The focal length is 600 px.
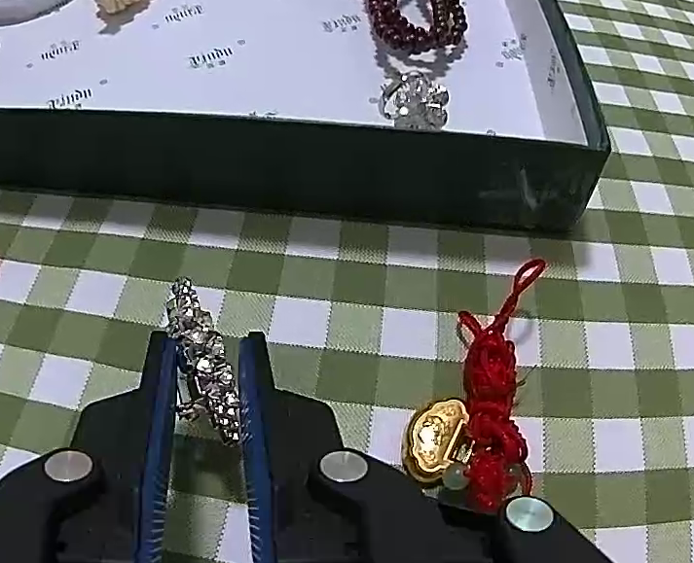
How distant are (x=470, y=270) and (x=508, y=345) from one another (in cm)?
3.4

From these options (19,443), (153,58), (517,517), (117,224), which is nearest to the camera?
(517,517)

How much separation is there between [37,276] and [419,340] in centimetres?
11.1

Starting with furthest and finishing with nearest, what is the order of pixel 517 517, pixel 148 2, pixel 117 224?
pixel 148 2, pixel 117 224, pixel 517 517

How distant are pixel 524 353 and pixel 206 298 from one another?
0.287 feet

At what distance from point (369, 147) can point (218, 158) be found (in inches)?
1.68

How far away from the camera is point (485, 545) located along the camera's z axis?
0.240 feet

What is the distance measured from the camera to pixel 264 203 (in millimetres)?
179

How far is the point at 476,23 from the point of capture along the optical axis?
0.809 feet

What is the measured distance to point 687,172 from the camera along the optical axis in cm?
19.9

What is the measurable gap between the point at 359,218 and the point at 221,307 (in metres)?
0.050

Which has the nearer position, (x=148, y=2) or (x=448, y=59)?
(x=448, y=59)

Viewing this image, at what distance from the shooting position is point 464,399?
0.147 metres

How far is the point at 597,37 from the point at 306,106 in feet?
0.497

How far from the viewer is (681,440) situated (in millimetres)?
140

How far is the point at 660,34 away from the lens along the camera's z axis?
0.258 m

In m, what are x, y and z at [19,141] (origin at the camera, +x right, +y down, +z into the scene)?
(-0.100, -0.042, 0.161)

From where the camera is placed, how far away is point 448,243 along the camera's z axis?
176mm

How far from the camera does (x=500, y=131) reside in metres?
0.204

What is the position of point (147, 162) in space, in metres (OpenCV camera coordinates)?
(-0.058, -0.035, 0.167)

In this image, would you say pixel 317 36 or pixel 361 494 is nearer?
pixel 361 494

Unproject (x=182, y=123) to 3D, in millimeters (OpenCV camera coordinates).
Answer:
(-43, -42, 151)

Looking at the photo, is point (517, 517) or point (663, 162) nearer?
point (517, 517)
